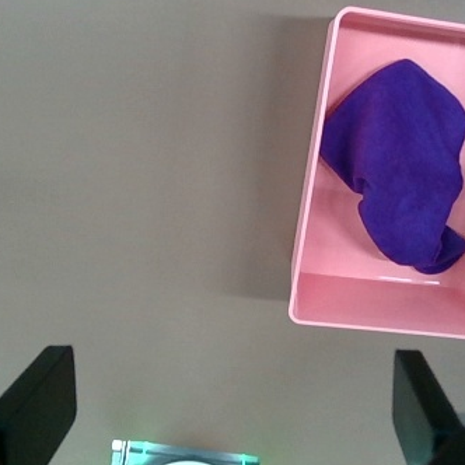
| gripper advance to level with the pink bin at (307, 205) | 0.378 metres |
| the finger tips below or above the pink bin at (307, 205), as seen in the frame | below |
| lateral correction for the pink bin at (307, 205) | 0.046 metres to the right |
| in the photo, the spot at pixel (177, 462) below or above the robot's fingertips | below |
